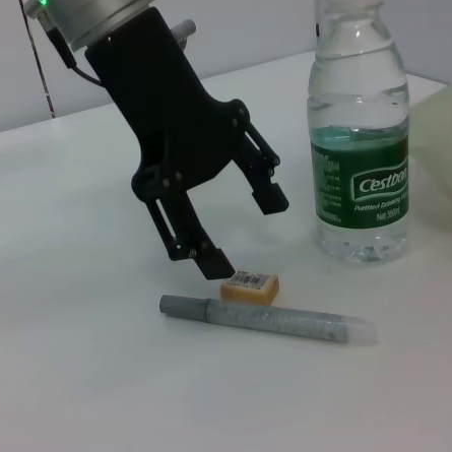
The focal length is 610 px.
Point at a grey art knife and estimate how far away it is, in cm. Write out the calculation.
Location: (265, 316)
Opposite edges: (159, 303), (375, 334)
Span in pixels = sqrt((375 - 159)**2 + (334 - 303)**2) = 218 px
True span ~ 13.2 cm
Depth = focal length * true span / span in pixels = 610 * 13.2 / 218 = 36.9 cm
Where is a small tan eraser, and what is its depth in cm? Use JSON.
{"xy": [250, 285], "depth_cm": 38.9}
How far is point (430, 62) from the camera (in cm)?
71.5
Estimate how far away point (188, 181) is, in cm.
34.6
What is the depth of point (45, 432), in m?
0.327
